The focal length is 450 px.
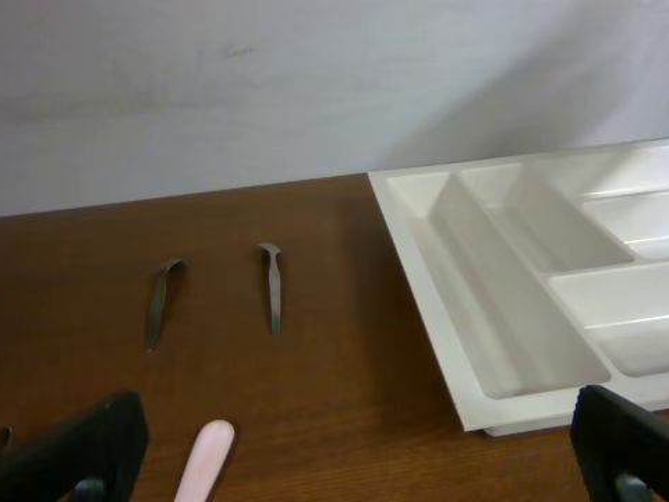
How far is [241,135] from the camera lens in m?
0.58

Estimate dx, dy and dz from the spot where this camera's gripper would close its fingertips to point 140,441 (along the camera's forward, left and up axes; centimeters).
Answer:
(0.2, 4.6, -0.6)

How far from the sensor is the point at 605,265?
32.0cm

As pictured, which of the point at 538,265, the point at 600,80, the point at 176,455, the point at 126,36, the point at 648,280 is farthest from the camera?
the point at 600,80

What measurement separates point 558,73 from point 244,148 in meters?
0.43

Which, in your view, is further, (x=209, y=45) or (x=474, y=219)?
(x=209, y=45)

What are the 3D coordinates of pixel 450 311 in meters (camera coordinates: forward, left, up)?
(0.371, -0.097, -0.050)

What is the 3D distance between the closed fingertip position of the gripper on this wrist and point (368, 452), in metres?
0.20

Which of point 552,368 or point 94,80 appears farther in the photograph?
point 94,80

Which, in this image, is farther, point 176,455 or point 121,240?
point 121,240

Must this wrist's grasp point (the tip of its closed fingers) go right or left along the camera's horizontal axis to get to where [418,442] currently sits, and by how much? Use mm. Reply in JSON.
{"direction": "right", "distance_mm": 46}

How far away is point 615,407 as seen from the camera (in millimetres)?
78

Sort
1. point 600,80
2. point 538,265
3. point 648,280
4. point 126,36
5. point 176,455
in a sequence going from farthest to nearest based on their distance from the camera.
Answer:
point 600,80
point 126,36
point 538,265
point 648,280
point 176,455

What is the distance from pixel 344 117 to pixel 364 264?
23.9 cm

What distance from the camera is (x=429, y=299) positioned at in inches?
12.16

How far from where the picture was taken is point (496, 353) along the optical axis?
32.8cm

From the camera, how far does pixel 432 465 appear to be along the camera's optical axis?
0.843 ft

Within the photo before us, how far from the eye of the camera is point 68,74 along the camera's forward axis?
53.4 cm

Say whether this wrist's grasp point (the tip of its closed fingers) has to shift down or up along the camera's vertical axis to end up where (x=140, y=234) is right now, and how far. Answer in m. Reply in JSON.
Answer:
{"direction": "up", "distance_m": 0.052}

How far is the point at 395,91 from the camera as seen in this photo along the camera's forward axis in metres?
0.57

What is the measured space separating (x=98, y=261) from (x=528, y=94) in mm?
564

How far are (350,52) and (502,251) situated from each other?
1.063 ft

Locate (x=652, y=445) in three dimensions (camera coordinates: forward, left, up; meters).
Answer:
(0.067, -0.050, -0.031)

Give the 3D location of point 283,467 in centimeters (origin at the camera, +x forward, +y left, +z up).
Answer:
(26.8, 3.0, -12.8)

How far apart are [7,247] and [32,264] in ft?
0.22

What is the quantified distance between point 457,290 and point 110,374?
0.28m

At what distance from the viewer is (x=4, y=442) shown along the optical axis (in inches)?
11.97
